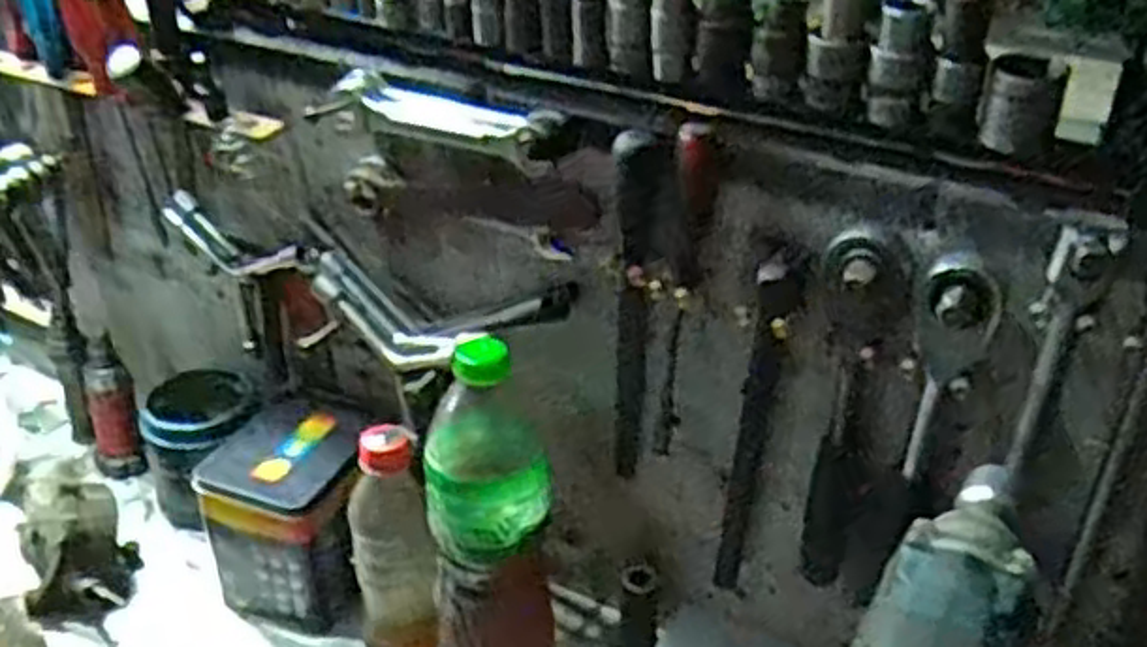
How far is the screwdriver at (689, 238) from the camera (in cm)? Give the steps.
Edges: (689, 121), (667, 454)
True span across the view ≈ 19.2 cm
Span in pixels = √((689 − 667)² + (454 − 121)²) = 334 px
Focal length ≈ 1130 px
Distance = focal length × true span / span in pixels = 1130 × 19.2 / 334 = 65.0 cm
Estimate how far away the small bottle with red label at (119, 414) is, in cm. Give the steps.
Edges: (99, 336), (124, 479)
True span across the view ≈ 12.3 cm
Span in pixels = √((124 − 99)² + (479 − 336)²) = 145 px
Distance = focal length × true span / span in pixels = 1130 × 12.3 / 145 = 95.9 cm
